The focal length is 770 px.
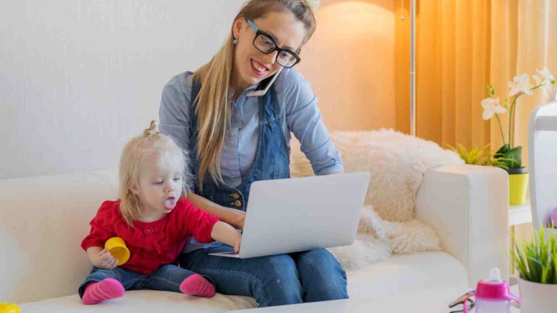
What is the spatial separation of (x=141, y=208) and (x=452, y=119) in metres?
1.74

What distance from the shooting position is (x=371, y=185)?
2.41m

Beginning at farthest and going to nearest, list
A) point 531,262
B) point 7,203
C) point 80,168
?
point 80,168 > point 7,203 > point 531,262

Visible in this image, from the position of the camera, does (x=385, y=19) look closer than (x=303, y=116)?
No

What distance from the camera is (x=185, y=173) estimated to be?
77.3 inches

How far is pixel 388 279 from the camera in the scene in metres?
2.02

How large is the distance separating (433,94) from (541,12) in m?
0.68

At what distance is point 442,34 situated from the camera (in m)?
3.17

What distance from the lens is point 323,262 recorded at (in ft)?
5.81

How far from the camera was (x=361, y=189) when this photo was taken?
1.70 meters

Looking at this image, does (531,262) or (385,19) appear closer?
(531,262)

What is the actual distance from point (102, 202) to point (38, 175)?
340mm

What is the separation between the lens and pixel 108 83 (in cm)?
242

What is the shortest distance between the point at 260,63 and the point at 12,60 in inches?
30.3

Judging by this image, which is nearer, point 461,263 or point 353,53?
point 461,263

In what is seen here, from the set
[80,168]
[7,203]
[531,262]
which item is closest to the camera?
[531,262]

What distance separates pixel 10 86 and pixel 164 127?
0.54 m

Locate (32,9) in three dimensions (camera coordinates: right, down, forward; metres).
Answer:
(-0.71, -0.42, 2.24)

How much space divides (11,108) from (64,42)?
254 millimetres

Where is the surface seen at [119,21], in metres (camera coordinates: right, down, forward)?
(-0.50, -0.42, 2.42)

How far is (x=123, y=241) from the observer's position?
185cm

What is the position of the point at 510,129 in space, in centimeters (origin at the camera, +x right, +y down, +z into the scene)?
(85, -10, 279)

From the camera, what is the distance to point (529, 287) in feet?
4.01
